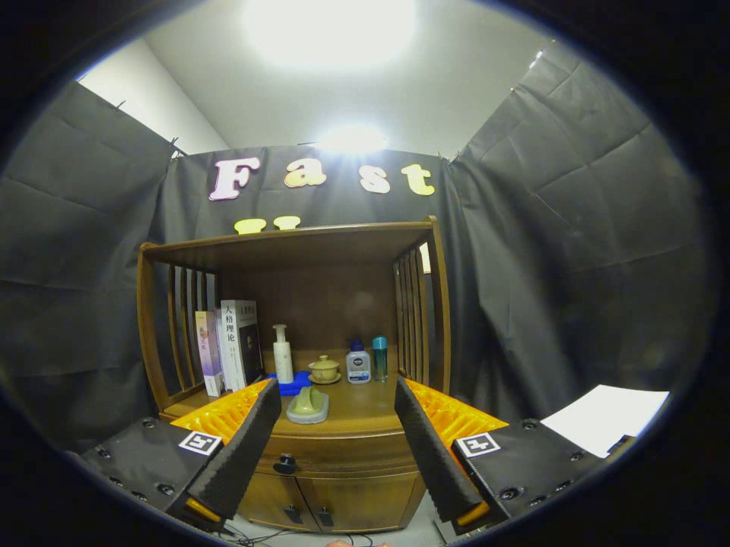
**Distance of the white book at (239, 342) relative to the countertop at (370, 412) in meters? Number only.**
0.326

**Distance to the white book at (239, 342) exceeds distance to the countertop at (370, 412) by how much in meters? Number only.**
0.068

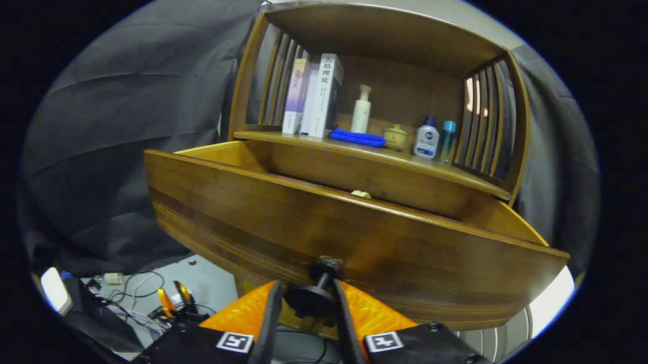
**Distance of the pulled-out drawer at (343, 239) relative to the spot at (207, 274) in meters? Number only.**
0.927

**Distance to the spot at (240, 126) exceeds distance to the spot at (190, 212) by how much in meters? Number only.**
0.184

